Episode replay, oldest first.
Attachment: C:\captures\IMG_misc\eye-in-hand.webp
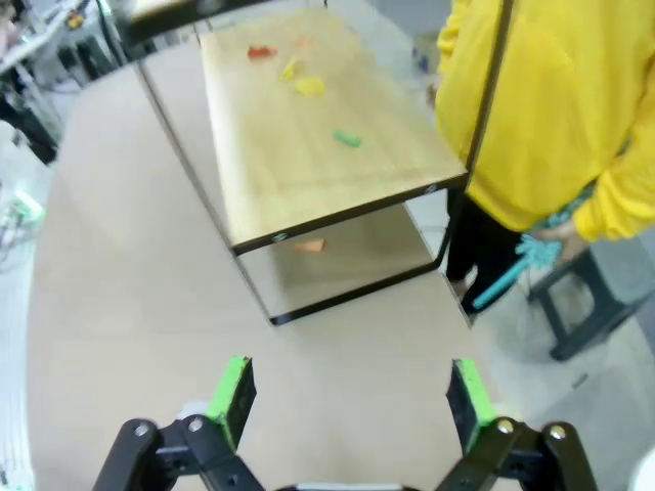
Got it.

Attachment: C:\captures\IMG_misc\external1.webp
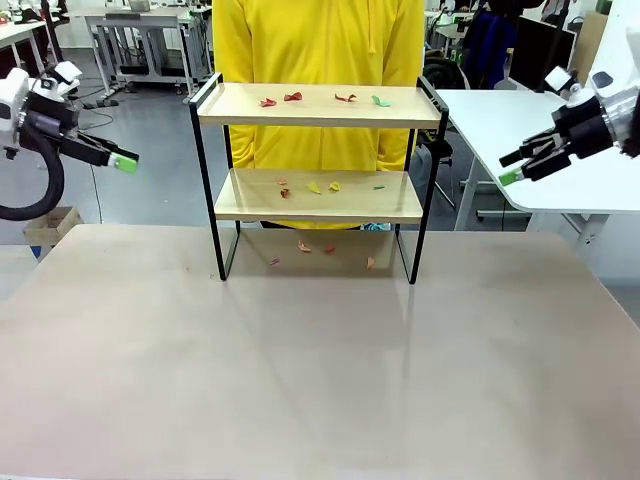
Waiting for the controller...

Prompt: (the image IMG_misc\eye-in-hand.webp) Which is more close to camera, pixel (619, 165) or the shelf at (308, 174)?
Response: The shelf at (308, 174)

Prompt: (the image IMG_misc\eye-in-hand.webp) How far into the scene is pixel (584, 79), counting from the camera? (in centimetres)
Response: Roughly 34 centimeters

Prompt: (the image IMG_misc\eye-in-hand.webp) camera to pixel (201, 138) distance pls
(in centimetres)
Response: Roughly 59 centimeters

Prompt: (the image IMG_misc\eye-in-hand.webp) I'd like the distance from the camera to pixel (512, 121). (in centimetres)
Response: Roughly 48 centimeters

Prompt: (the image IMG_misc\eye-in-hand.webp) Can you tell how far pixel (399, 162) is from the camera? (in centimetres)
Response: Roughly 30 centimeters

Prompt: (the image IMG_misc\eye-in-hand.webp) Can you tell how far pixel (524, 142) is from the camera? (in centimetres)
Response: Roughly 48 centimeters

